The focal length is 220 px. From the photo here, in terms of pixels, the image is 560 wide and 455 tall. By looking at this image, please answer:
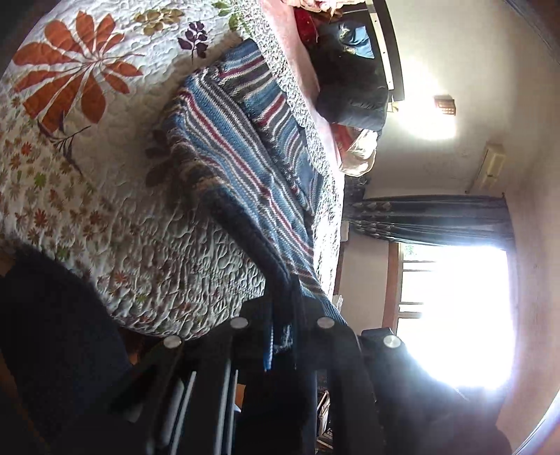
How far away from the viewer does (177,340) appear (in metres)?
0.068

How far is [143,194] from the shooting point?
7.29 inches

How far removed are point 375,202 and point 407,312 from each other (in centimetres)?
151.9

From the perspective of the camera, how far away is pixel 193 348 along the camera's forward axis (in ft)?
0.224

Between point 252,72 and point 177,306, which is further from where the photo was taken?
point 252,72

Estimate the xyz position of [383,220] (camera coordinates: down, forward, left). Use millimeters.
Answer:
(-127, 2596, -1332)

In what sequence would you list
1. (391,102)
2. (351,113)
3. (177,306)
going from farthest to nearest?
(391,102)
(351,113)
(177,306)

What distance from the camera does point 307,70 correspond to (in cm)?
69.1

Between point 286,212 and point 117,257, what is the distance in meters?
0.384

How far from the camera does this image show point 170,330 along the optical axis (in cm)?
21.9

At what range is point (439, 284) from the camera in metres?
2.176

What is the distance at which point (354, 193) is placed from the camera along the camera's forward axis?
2.723 meters

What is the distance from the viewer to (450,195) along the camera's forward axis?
7.501 feet

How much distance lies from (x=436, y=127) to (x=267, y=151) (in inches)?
93.72

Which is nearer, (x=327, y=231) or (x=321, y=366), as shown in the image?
(x=321, y=366)

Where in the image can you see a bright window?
[455, 308]

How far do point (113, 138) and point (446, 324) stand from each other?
10.567ft

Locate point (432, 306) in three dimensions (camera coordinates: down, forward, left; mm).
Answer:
(974, 2131, -1935)
